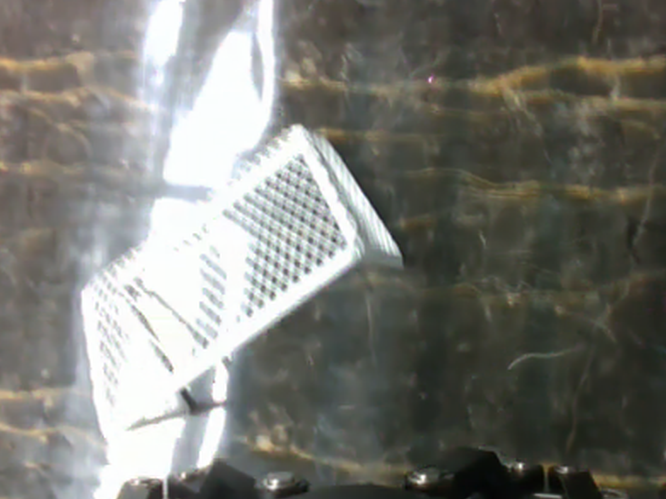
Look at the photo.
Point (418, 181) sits 30.1 centimetres from the camera.
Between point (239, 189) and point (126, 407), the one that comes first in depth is point (126, 407).
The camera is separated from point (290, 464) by 31.0 centimetres.
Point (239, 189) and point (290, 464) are 11.3 centimetres apart.
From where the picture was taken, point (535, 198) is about 28.6 centimetres away.
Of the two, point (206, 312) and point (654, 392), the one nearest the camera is point (654, 392).
